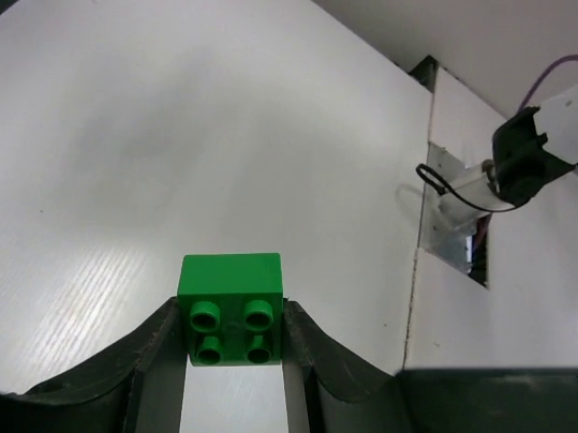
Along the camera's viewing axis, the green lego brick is 0.124 m out.
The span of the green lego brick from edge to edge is 0.031 m.
